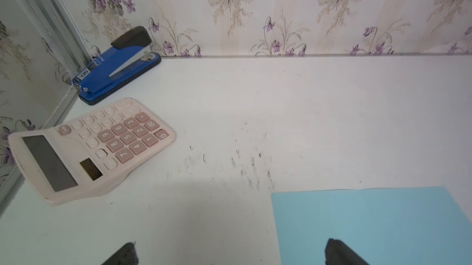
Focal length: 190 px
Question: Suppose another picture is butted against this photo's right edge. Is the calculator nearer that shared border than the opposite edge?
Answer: no

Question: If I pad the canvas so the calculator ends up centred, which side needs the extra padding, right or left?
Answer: left

